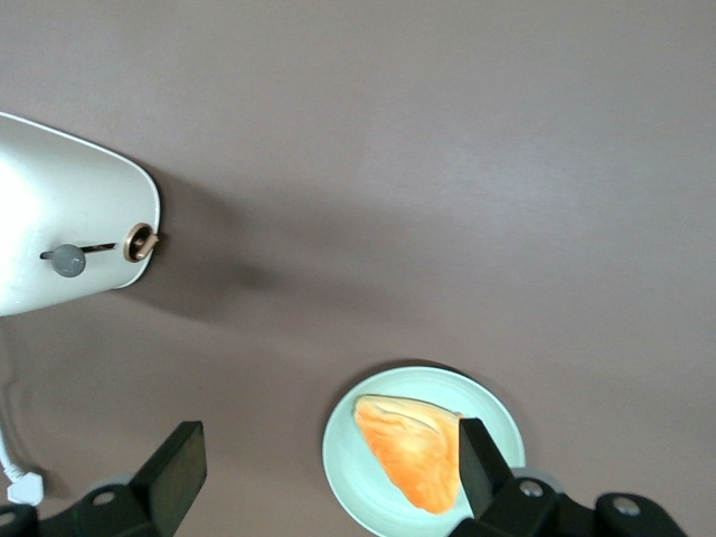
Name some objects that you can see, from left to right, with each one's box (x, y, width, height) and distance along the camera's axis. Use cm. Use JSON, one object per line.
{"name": "white power plug", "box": [7, 472, 37, 34], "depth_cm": 49.6}
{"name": "light green plate", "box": [322, 366, 204, 171], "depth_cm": 45.4}
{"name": "bread slice", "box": [354, 395, 106, 119], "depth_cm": 40.9}

